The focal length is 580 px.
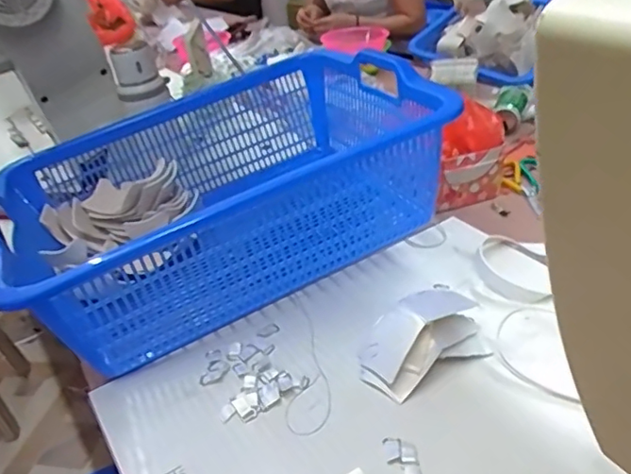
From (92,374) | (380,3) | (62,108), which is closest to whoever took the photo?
(92,374)

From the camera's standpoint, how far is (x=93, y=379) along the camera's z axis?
636mm

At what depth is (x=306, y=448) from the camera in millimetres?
531

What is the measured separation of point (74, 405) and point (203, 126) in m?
0.987

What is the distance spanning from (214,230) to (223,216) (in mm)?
17

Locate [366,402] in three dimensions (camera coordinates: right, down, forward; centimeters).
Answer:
(5.0, 16.3, 57.0)

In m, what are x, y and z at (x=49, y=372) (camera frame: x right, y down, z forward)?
(-0.766, 0.390, 1.670)

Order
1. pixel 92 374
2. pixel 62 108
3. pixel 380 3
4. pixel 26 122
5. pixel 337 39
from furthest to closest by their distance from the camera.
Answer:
pixel 380 3, pixel 337 39, pixel 26 122, pixel 62 108, pixel 92 374

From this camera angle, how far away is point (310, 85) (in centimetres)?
94.0

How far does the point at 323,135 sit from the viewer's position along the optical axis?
0.970 meters

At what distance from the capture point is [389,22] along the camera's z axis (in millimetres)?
1705

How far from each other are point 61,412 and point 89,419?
0.276 feet

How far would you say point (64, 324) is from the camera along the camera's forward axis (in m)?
0.550

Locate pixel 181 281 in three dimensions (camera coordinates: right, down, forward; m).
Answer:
(-0.138, 0.046, 0.597)

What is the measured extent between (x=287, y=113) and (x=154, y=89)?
226mm

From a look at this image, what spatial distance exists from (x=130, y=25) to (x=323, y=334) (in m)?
1.512

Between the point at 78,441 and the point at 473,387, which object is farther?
the point at 78,441

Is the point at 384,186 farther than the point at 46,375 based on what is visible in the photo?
No

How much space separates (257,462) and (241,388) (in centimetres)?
9.0

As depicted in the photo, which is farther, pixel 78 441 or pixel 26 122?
pixel 78 441

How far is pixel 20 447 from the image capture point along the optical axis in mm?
1443

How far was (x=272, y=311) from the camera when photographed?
70.9 centimetres

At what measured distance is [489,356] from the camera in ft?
1.984
